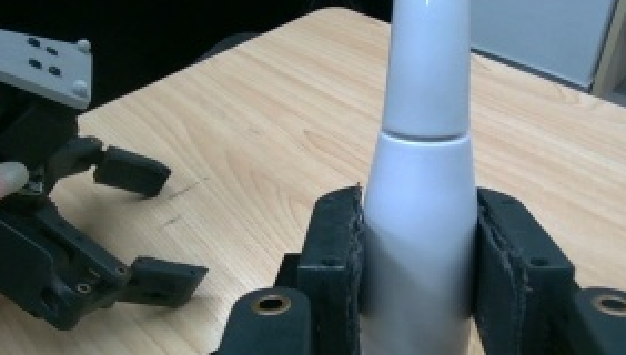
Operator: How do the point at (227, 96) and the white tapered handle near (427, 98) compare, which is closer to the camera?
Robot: The white tapered handle near (427, 98).
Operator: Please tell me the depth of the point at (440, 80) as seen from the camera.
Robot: 81 millimetres.
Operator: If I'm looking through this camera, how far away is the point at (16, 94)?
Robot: 205 millimetres.
